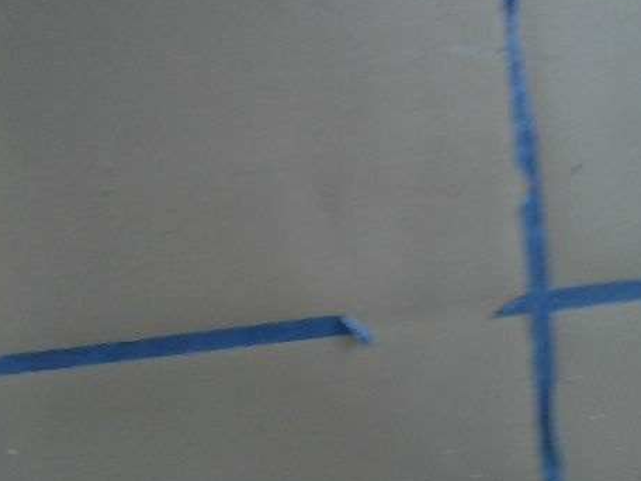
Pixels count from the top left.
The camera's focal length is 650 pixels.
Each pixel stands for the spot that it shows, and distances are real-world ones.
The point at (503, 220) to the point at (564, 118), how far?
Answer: ~5.2 centimetres
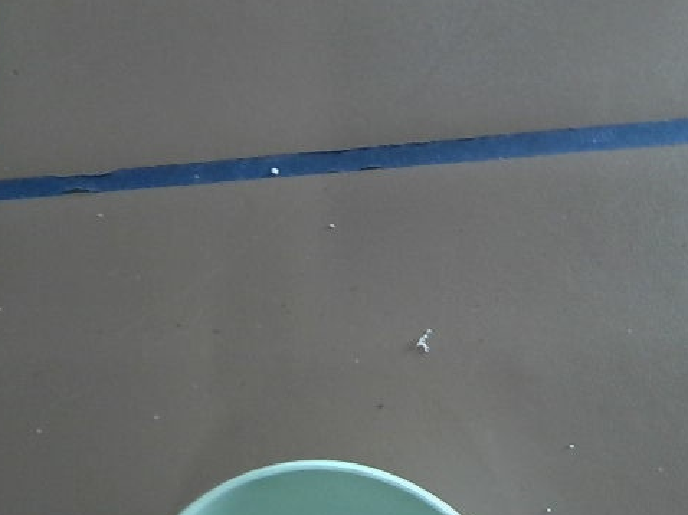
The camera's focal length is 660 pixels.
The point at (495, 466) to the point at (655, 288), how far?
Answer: ~9.8 centimetres
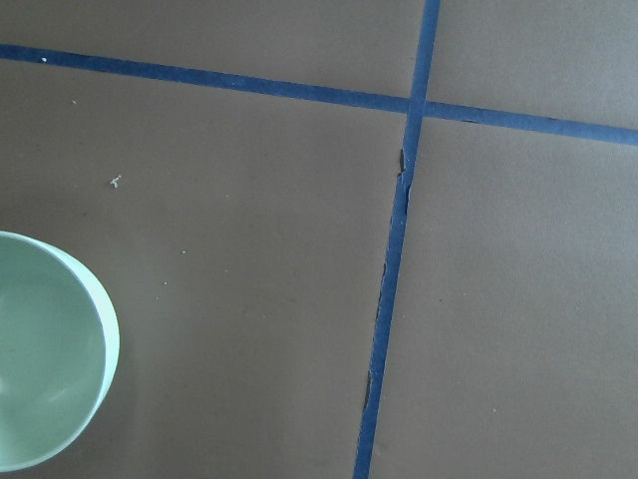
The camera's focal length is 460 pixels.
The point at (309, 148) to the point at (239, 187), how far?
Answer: ~5.3 centimetres
